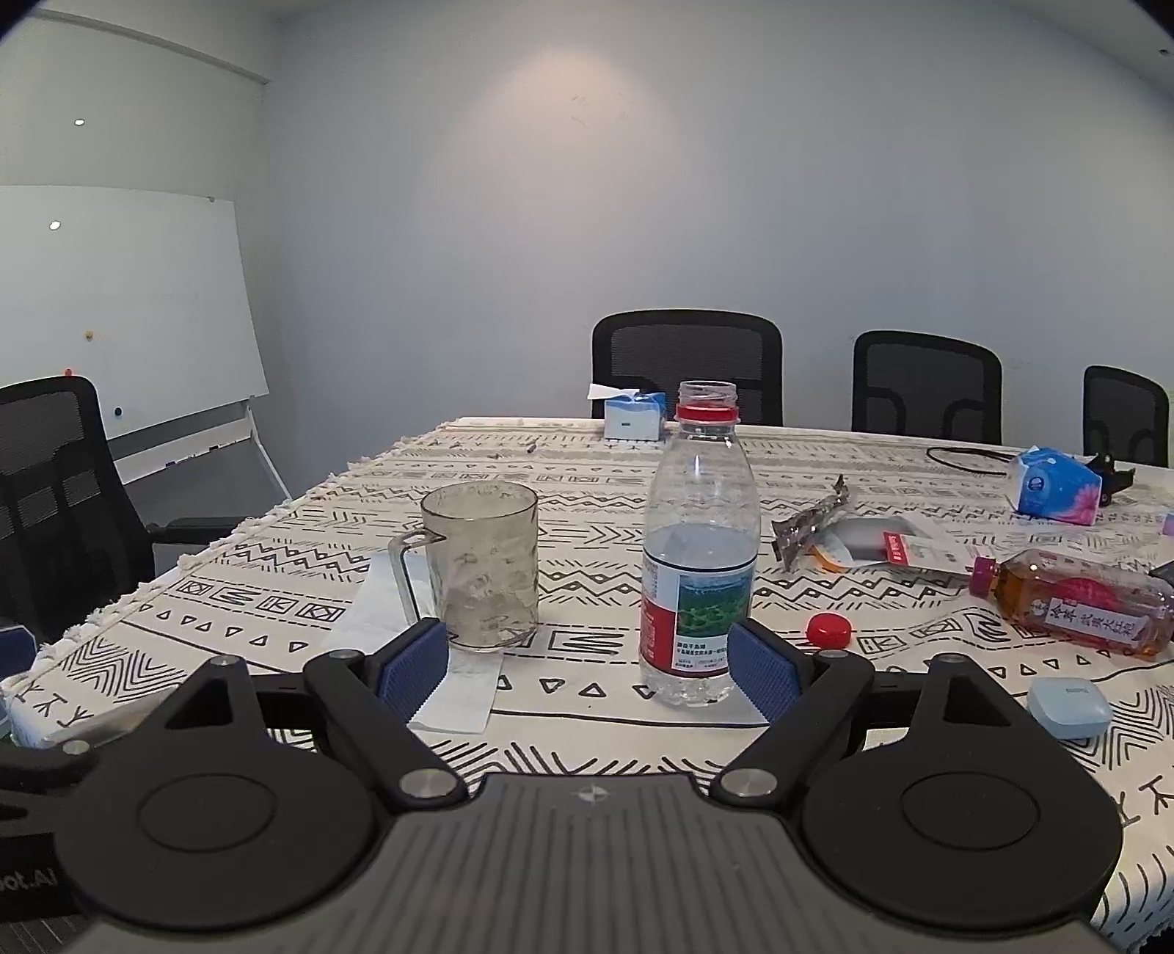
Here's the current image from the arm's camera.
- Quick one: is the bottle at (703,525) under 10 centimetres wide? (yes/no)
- Yes.
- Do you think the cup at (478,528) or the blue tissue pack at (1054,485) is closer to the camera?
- The cup.
